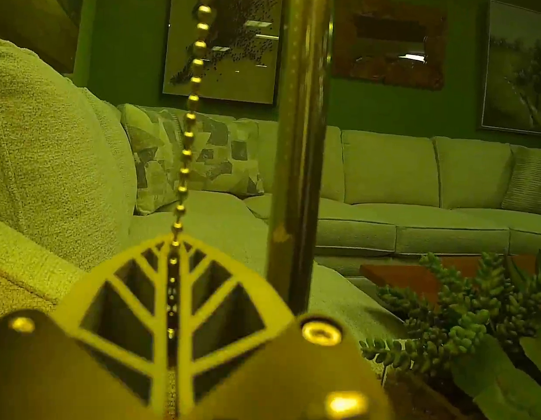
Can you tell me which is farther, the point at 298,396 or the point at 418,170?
the point at 418,170

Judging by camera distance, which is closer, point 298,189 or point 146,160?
point 298,189

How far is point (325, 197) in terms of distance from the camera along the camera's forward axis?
104.77 inches

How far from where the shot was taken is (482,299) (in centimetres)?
31.5

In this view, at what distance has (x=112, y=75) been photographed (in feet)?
7.986

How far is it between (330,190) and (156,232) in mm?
1464

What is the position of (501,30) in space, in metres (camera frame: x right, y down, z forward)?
(1.815, -1.304, 3.201)

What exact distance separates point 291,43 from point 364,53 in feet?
10.149

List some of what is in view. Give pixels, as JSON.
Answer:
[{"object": "thin beaded string", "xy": [196, 79]}]

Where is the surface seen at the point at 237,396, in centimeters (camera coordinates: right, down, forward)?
(-0.4, 2.9, 6.9)

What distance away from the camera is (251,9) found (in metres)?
2.631

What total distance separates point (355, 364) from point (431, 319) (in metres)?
0.288

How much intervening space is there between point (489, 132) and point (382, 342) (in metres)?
3.481

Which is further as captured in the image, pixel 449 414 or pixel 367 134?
pixel 367 134

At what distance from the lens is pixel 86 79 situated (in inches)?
90.12

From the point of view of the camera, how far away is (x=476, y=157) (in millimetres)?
2964

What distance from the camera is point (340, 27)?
9.406 ft

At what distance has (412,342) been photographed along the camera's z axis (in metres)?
0.307
